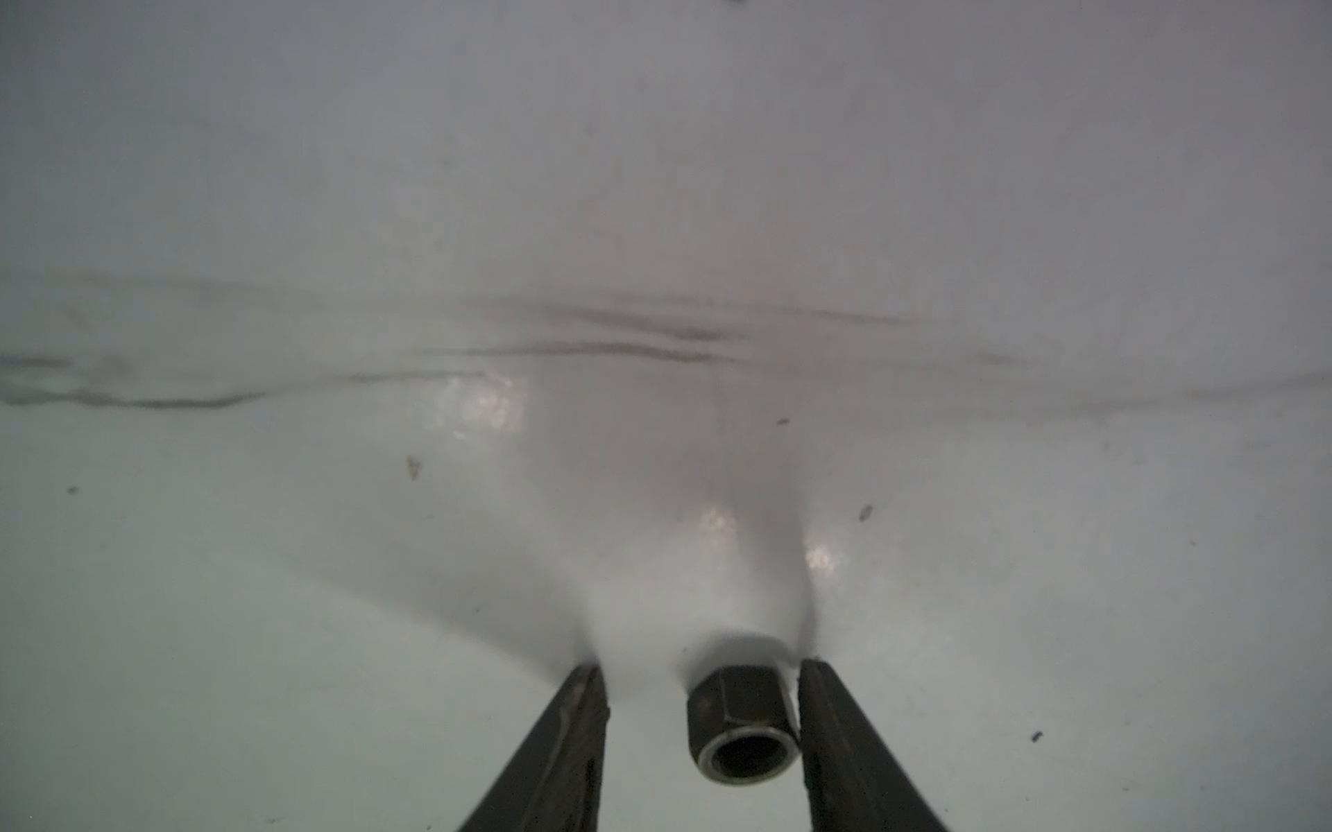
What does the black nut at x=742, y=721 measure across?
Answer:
2.0 centimeters.
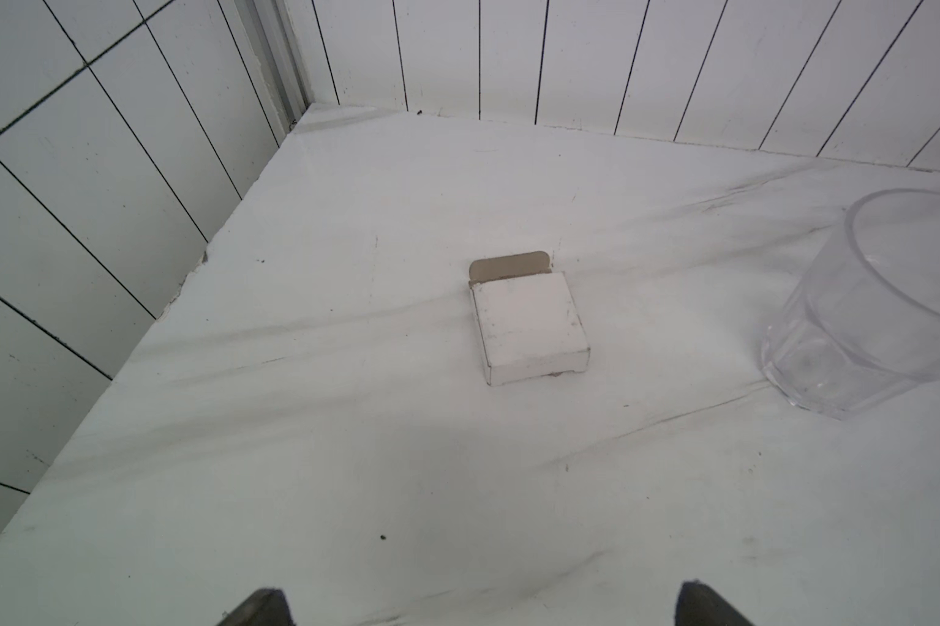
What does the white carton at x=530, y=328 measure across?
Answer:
5.9 centimeters.
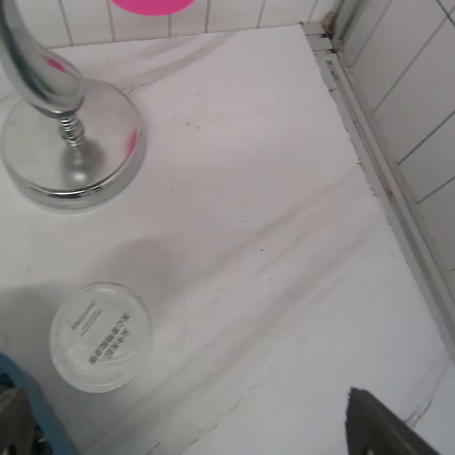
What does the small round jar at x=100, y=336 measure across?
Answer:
6.9 centimeters.
